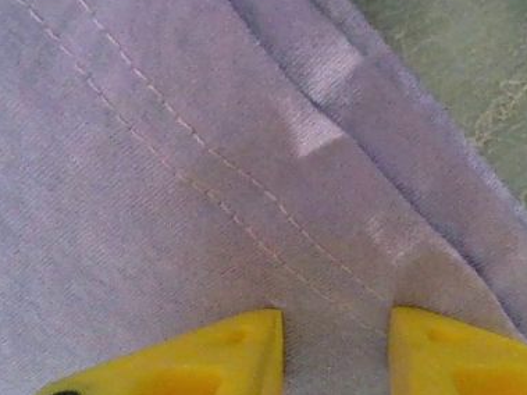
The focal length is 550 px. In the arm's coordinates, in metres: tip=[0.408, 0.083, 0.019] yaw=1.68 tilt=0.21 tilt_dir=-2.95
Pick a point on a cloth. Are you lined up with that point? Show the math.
Cloth: at (156, 136)
Going straight down, the gripper lands at: (338, 333)
Offset right in the picture: about -0.027 m
Offset up in the picture: about 0.036 m
Picture right, in the arm's axes = (cos(yaw), sin(yaw)) = (cos(1.68), sin(1.68)) = (-0.109, 0.994)
Picture up, in the arm's axes = (-sin(yaw), cos(yaw)) = (-0.994, -0.109)
Move = offset right * picture right + offset up * picture up = -0.027 * (-0.109, 0.994) + 0.036 * (-0.994, -0.109) = (-0.033, -0.031) m
New position = tip + move = (0.408, 0.083) + (-0.033, -0.031) = (0.375, 0.052) m
Distance to move = sqrt((-0.033)^2 + (-0.031)^2) = 0.045 m
Lined up (within 0.02 m)? 0.045 >= 0.02, so no
